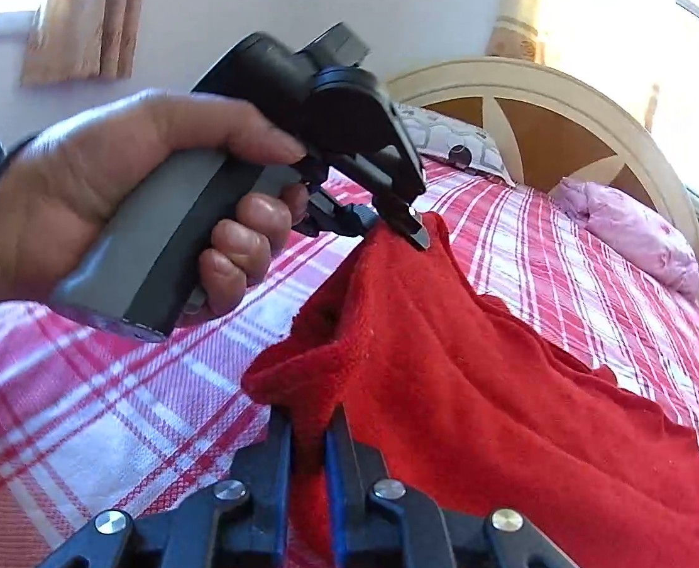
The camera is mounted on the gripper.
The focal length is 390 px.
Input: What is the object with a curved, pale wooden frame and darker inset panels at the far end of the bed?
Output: It is the headboard of the bed.
Input: The spot at <258, 532> and the sheet located at <109, 447>: distance, in inches? Use a full sentence.
Output: Measured point to point, the spot at <258, 532> and the sheet located at <109, 447> are 5.1 inches apart.
Input: Along the viewing direction, how far away is the sheet located at <109, 447>, in inches? Tell me briefly.
Output: The depth of the sheet located at <109, 447> is 5.7 inches.
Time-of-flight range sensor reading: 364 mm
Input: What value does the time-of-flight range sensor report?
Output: The time-of-flight range sensor reports 364 mm.
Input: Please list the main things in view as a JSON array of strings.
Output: ["red cloth", "hand", "handheld gripper", "gripper jaws", "plaid bed cover", "pillow", "pink bedding item", "headboard", "curtains"]
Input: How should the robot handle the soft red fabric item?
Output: The robot should grasp it gently by an edge and lift it slowly, so that the fabric is neither stretched nor snagged.
